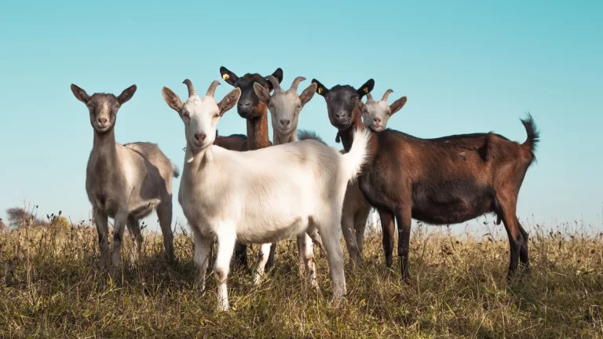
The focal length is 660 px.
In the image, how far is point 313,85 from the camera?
841cm

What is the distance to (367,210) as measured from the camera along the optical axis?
29.0 feet

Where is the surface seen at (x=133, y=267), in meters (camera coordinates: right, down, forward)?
(-1.98, 1.16, 7.76)

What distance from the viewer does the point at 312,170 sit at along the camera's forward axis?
705 centimetres

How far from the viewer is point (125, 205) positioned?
28.4 feet

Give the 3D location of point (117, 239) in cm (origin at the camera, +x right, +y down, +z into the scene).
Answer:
(-232, 89, 830)

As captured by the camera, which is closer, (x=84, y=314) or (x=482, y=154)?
(x=84, y=314)

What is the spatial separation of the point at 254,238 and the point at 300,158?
105 cm

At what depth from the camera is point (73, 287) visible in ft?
22.9

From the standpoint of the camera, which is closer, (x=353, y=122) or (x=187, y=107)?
(x=187, y=107)

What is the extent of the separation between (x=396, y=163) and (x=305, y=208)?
1839mm

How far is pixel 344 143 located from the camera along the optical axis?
8.71 m

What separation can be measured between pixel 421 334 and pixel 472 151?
345cm

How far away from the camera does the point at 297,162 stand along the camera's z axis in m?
7.04

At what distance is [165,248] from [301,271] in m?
2.33

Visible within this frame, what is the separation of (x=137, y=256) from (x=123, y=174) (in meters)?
1.19

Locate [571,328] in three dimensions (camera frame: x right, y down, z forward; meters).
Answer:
(2.76, 1.62, 6.71)

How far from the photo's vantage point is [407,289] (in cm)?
713

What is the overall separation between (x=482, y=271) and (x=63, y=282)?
16.2 feet

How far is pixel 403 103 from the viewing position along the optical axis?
11.2 meters

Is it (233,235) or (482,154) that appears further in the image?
(482,154)
